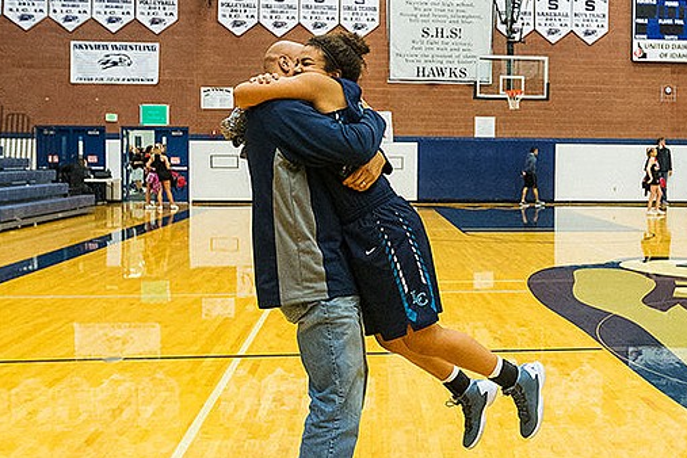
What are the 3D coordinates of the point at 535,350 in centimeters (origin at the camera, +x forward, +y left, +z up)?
(519, -128, -79)

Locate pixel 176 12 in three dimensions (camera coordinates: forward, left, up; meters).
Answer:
(20.27, 4.10, 5.46)

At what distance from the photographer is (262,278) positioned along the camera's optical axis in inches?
99.2

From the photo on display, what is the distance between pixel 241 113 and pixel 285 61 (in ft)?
0.72

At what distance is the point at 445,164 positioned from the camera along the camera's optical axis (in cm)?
2063

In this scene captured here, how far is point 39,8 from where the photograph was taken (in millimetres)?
20163

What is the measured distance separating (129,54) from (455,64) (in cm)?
824

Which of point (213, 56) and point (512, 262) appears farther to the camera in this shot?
point (213, 56)

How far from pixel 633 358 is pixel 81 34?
1830 centimetres

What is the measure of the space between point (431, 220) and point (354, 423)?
13.9 m

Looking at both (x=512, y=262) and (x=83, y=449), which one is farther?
(x=512, y=262)

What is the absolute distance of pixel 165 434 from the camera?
12.5ft

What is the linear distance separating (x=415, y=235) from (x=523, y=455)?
1381mm

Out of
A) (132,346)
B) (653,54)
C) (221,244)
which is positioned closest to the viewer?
(132,346)

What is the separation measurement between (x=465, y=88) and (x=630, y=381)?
1679cm

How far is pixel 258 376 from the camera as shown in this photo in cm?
479

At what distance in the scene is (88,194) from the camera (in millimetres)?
19031

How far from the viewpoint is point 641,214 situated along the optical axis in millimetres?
16986

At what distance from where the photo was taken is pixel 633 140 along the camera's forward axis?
67.0ft

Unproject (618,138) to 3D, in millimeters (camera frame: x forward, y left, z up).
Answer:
(20449, -7383, 2408)

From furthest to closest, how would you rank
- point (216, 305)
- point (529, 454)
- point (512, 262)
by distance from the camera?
point (512, 262) → point (216, 305) → point (529, 454)

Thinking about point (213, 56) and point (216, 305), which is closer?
point (216, 305)

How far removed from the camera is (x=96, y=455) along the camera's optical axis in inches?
140
